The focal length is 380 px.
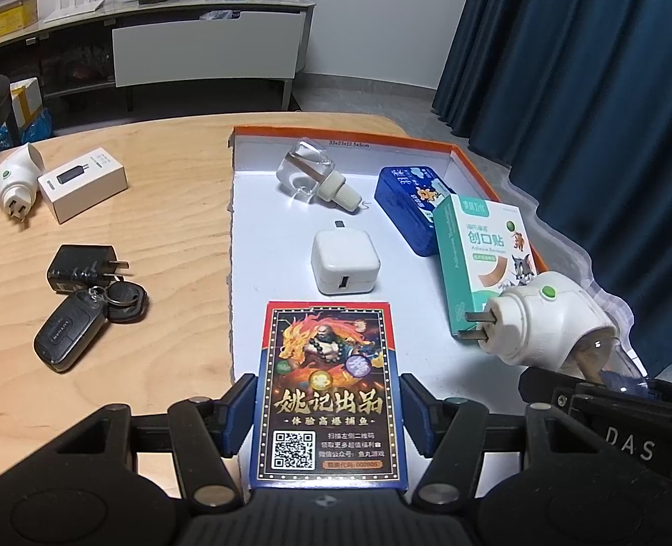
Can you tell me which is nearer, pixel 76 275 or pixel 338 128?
pixel 76 275

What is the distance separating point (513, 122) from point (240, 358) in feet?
4.824

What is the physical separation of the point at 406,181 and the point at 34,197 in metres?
0.352

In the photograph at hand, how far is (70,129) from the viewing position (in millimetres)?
1109

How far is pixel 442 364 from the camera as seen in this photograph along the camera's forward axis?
24.5 centimetres

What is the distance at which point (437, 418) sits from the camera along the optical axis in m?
0.103

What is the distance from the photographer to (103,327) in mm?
217

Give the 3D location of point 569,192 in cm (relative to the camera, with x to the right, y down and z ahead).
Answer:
(75.9, -27.2, 106.0)

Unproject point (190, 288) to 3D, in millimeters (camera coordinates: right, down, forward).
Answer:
(-102, 10, 254)

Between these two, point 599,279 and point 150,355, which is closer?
point 150,355

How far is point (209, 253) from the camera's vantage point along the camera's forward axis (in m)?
0.279

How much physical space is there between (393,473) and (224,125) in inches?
17.01

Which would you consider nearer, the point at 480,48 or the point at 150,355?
the point at 150,355

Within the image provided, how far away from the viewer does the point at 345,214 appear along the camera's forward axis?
1.100 feet

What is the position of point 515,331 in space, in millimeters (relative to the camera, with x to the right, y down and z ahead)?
(86, 27, 167)

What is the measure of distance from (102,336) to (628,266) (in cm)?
123.1

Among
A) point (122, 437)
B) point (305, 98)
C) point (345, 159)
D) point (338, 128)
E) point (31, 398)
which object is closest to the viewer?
point (122, 437)

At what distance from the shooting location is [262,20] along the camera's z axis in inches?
38.75

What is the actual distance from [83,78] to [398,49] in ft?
4.418

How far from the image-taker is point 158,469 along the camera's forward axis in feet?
0.545

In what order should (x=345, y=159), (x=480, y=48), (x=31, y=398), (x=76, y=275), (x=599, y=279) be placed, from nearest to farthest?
(x=31, y=398), (x=76, y=275), (x=345, y=159), (x=599, y=279), (x=480, y=48)

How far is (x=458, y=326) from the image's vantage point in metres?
0.254

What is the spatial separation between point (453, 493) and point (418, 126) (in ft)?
5.405
